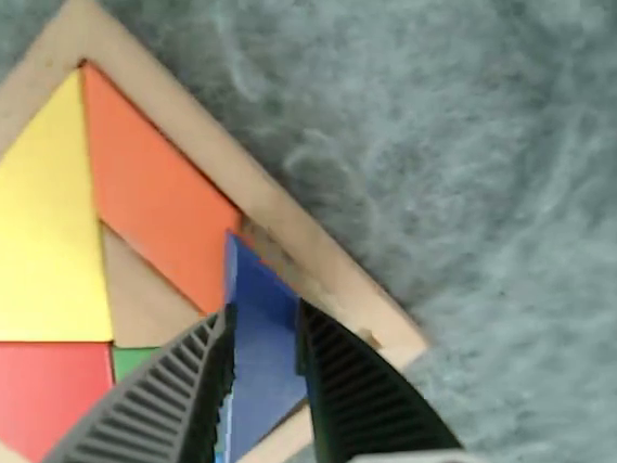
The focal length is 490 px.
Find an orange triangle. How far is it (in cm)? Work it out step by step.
Position in the image: (155, 195)
Opposite edges: (110, 229), (182, 155)
Apparent span = sqrt((182 - 110)^2 + (229 - 155)^2) = 103 px
Physical span ≈ 2.5 cm
Distance from the camera = focal length * physical span / apparent span = 490 * 2.5 / 103 = 11.9 cm
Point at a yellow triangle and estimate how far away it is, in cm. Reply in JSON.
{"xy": [26, 240], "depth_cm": 12.0}
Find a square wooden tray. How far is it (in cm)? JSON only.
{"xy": [320, 278], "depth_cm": 12.6}
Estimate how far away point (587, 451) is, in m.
0.152
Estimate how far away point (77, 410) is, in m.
0.138
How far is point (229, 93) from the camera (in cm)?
11.8
